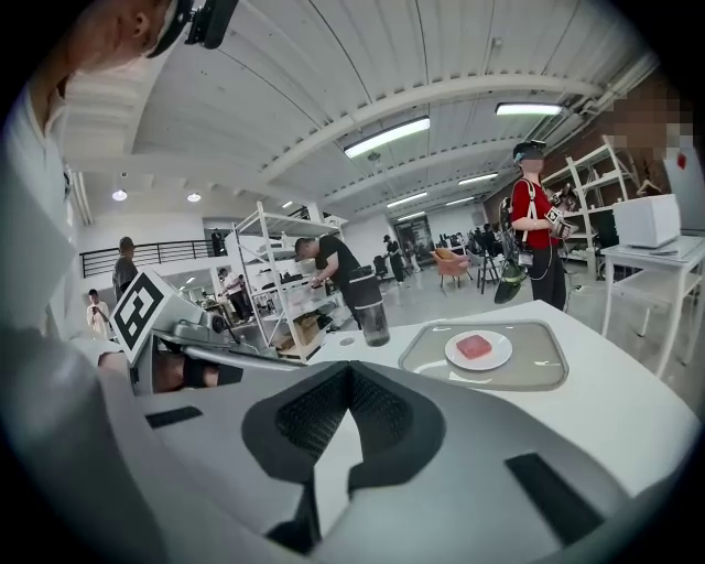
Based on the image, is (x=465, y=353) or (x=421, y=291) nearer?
(x=465, y=353)

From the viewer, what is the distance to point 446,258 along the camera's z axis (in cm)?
350.5

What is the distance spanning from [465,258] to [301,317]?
3443 millimetres

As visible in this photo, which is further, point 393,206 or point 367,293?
point 393,206

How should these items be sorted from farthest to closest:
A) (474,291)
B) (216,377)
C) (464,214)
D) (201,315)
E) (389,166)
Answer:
(464,214), (389,166), (474,291), (201,315), (216,377)

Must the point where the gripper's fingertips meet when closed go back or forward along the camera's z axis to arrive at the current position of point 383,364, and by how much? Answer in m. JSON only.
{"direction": "forward", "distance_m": 0.301}

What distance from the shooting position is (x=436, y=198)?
15.652 ft

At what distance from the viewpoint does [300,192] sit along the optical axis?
316.9cm

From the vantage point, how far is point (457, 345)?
346 millimetres

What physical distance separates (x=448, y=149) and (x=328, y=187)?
2.814 metres

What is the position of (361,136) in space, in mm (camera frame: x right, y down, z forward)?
(167, -2211, 2103)

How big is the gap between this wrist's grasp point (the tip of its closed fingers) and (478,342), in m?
0.375

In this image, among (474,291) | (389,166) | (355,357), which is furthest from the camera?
(389,166)

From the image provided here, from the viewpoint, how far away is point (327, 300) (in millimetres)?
2514

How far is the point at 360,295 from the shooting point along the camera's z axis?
19.31 inches

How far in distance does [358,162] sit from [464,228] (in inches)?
160.21

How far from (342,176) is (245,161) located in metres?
1.952

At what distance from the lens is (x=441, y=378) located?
29.1 centimetres

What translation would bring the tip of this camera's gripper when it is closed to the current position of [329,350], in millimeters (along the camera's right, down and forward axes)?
(-68, 202, 455)

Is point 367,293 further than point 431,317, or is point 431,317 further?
point 431,317

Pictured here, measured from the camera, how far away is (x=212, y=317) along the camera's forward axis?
0.493 ft

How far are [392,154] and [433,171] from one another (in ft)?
5.183

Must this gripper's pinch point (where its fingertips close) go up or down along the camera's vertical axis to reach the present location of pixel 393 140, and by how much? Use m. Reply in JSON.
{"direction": "up", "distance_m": 2.459}

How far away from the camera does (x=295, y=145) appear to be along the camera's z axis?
6.331 feet

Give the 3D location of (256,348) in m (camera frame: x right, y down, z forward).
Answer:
(-1.355, 0.995, 2.089)

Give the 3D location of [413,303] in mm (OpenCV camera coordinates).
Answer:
(1218, 477, 3108)

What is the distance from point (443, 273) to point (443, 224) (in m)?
2.512
